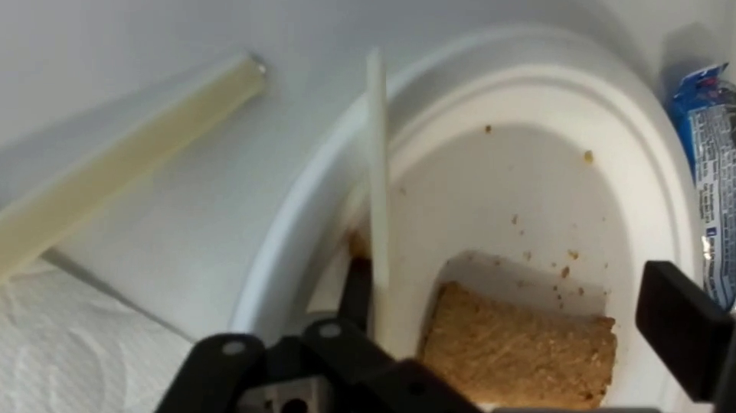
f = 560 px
(1) Report the depth value at the thin white plastic knife at <377, 186>. Report lengths in inches. Number only.
Solution: 5.5
(2) Report the depth value at pixel <428, 348>. Report lengths in inches. Number only.
Solution: 6.9
(3) Report the depth value at pixel <698, 352>. Report lengths in inches. Number only.
Solution: 5.0
